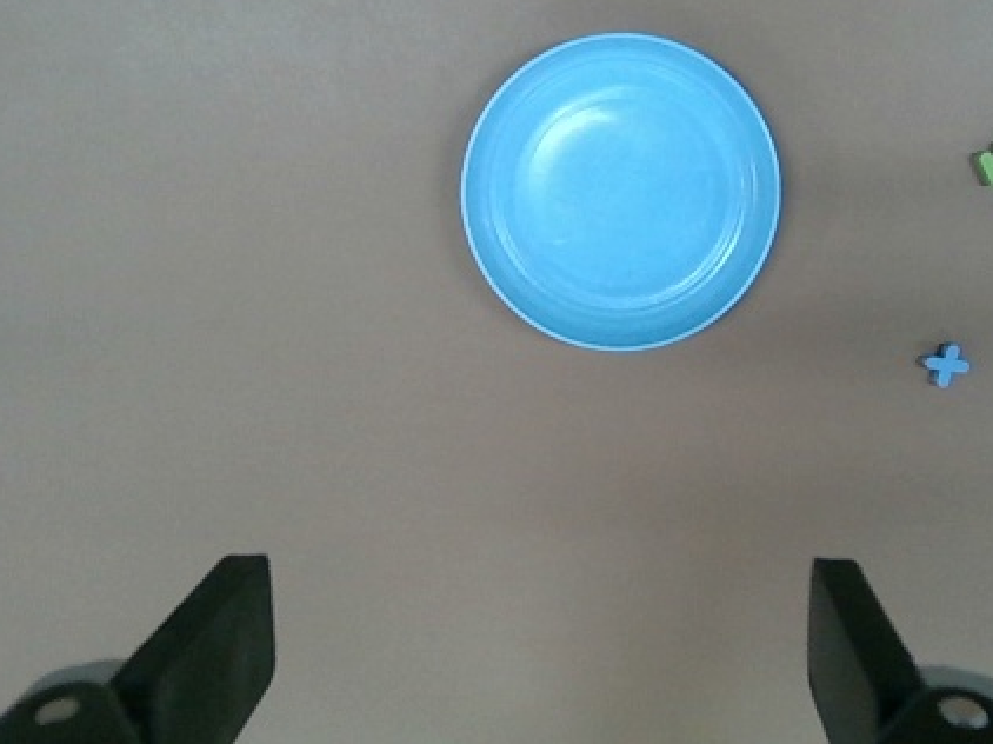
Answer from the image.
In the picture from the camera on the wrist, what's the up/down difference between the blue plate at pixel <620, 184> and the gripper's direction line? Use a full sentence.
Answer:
From the hand camera's perspective, the blue plate at pixel <620, 184> is offset from the gripper centerline by 0.08 meters up.
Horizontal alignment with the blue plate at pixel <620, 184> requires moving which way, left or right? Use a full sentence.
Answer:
To center on the blue plate at pixel <620, 184>, the arm must translate right.
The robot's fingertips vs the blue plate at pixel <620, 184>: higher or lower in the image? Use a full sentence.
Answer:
The robot's fingertips are lower in the image.
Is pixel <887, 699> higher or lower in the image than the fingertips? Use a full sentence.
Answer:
Pixel <887, 699> is lower in the image.
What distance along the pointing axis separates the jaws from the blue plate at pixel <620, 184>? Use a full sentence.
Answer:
The remaining forward travel before the fingers are even with the blue plate at pixel <620, 184> is 0.43 meters.
